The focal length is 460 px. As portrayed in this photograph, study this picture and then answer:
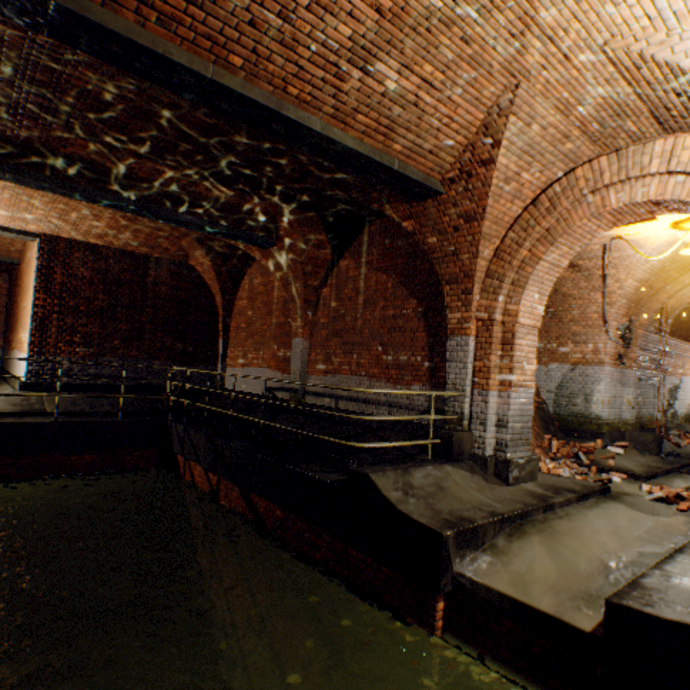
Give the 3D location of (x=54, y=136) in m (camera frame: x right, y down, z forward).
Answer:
(-4.22, -3.06, 7.25)

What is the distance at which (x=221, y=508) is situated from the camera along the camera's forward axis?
8773 mm

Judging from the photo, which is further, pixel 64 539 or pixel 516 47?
pixel 64 539

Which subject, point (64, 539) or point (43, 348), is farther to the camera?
point (43, 348)

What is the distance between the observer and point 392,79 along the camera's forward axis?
4847 millimetres

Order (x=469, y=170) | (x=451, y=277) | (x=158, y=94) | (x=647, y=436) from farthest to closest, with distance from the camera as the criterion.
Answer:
1. (x=647, y=436)
2. (x=451, y=277)
3. (x=469, y=170)
4. (x=158, y=94)

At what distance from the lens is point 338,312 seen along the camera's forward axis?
10.5 m

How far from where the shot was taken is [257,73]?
4768mm

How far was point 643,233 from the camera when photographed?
815cm

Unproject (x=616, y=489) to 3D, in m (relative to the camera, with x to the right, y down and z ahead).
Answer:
(4.80, 2.55, 7.55)

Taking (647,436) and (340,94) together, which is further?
(647,436)

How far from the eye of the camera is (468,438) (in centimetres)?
704

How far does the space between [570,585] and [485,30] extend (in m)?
5.33

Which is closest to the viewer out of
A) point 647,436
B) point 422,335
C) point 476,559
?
point 476,559

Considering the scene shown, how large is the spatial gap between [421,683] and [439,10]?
6.69m

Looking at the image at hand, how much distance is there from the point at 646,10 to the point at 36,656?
45.9 feet

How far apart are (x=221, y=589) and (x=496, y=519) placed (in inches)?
238

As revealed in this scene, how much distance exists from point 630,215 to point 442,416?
3.96 meters

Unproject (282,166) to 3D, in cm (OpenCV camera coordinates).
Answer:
(-96, -286, 753)

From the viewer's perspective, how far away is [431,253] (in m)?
7.67

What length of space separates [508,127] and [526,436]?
4545 millimetres

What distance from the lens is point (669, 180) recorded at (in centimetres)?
532

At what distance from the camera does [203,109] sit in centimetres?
575
